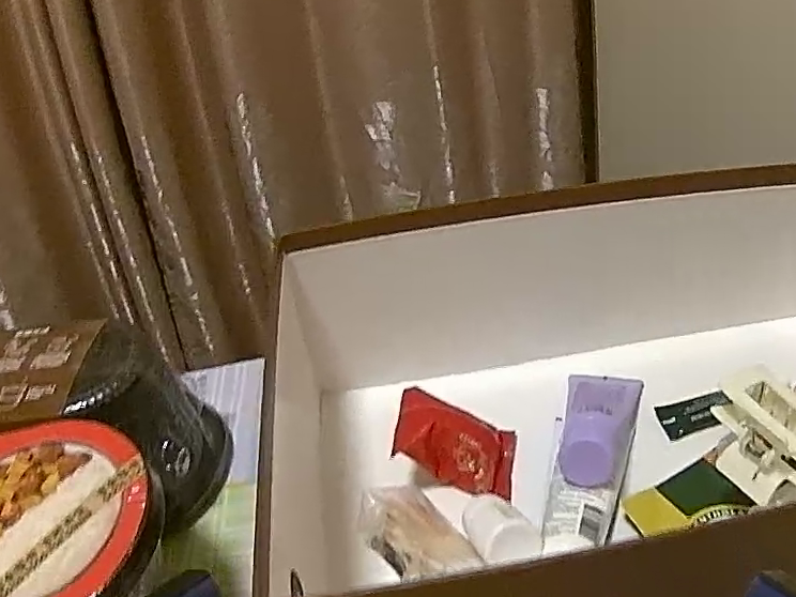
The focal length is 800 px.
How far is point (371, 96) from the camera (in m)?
1.30
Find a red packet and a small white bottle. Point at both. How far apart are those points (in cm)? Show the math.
Red packet: pixel (450, 441), depth ≈ 41.1 cm
Small white bottle: pixel (500, 529), depth ≈ 35.2 cm
Difference in the image plane ≈ 4.3 cm
Depth difference = 41.1 - 35.2 = 5.9 cm
Total distance = sqrt(difference in the image plane^2 + depth difference^2) = sqrt(4.3^2 + 5.9^2) = 7.3 cm
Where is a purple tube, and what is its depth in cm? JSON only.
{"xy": [590, 450], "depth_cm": 38.6}
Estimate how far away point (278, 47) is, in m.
1.22
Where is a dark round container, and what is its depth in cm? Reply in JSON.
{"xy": [74, 386], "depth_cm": 37.4}
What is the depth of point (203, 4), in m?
1.12
